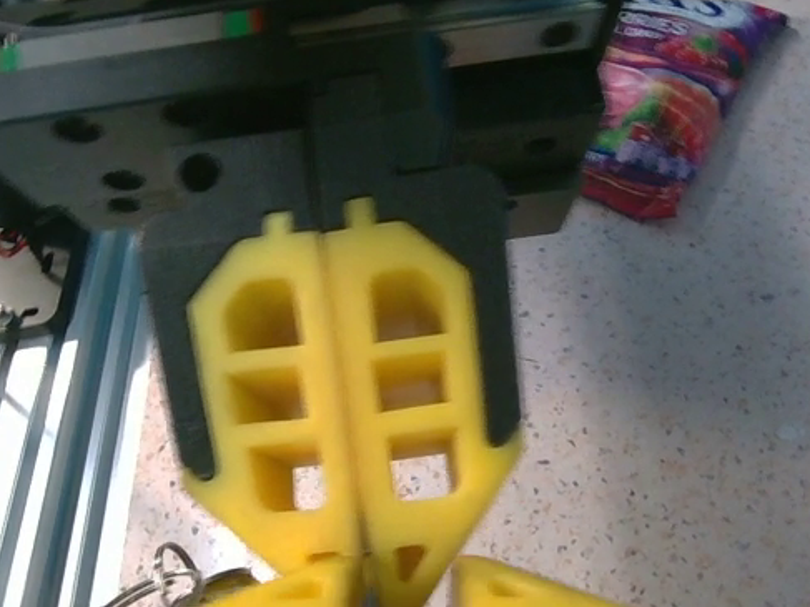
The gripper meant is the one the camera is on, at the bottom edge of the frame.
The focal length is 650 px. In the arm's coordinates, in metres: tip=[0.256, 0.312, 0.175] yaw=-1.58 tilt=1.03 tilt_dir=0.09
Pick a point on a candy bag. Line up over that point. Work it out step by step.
Candy bag: at (679, 57)
Spot straight below the gripper: (408, 593)
Gap right in the picture ≈ 0.122 m
Gap up in the picture ≈ 0.278 m
Picture right, in the arm's axes = (cos(yaw), sin(yaw)) = (cos(-1.58), sin(-1.58)) = (-0.009, -1.000)
Picture up, in the arm's axes = (-sin(yaw), cos(yaw)) = (1.000, -0.009)
Move = gap right * picture right + gap up * picture up = 0.122 * (-0.009, -1.000) + 0.278 * (1.000, -0.009) = (0.277, -0.125) m
Target = tip + move = (0.256, 0.312) + (0.277, -0.125) = (0.533, 0.187) m
Distance to move = sqrt(0.277^2 + (-0.125)^2) = 0.304 m
Lined up already (within 0.02 m)? 0.304 >= 0.02, so no
